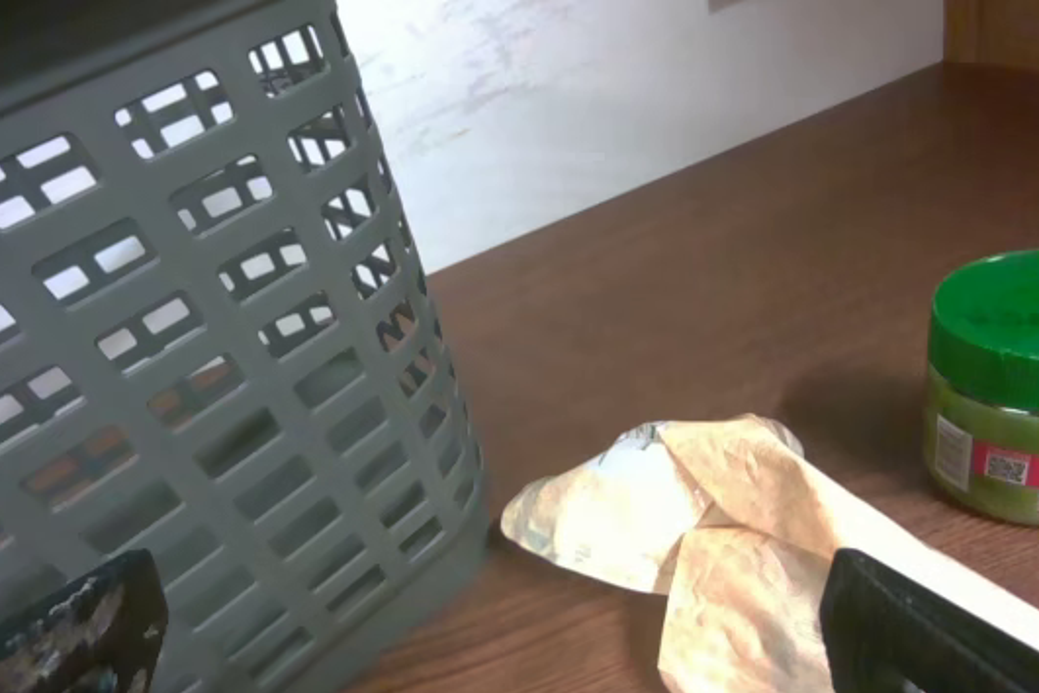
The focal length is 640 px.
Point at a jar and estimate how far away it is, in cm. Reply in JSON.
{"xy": [1028, 351], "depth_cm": 20.4}
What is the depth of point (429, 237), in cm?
61.4
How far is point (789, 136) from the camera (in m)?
0.608
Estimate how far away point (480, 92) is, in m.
0.557
